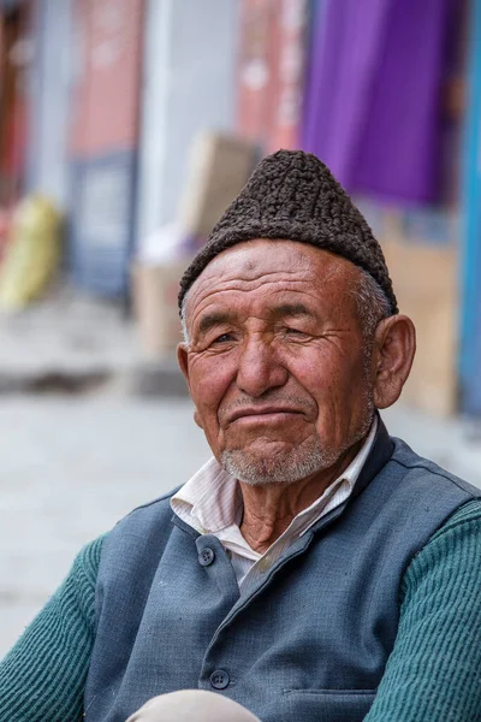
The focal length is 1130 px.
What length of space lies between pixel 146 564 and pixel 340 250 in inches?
23.4

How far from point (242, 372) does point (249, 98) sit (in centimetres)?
749

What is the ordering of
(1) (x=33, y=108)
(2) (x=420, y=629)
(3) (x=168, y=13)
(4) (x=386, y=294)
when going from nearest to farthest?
(2) (x=420, y=629) → (4) (x=386, y=294) → (3) (x=168, y=13) → (1) (x=33, y=108)

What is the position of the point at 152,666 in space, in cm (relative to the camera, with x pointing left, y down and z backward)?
(13, 46, -170)

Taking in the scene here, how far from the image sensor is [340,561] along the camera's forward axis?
5.39ft

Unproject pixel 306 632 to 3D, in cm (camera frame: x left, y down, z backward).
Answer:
(-9, 38, -159)

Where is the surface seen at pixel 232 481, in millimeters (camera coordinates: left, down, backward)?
(13, 208, -1954)

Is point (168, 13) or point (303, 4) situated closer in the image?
point (303, 4)

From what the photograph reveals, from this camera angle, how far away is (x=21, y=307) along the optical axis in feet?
39.0

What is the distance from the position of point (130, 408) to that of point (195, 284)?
20.8 ft

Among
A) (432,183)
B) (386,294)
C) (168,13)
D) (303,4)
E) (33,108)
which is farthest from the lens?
(33,108)

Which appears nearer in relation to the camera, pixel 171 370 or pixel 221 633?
pixel 221 633

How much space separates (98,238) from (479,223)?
6.39 meters

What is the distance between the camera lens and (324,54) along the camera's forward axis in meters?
5.76

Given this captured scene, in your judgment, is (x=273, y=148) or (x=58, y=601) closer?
(x=58, y=601)

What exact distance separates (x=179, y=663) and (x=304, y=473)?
341 mm

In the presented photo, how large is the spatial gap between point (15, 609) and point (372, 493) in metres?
2.29

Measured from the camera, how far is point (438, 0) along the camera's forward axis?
596 centimetres

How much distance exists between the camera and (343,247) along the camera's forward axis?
1744 mm

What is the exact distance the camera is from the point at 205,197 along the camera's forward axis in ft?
26.6

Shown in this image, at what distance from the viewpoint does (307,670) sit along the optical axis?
159 centimetres

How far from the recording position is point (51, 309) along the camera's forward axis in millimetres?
11844

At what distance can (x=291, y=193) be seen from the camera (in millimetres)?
1788
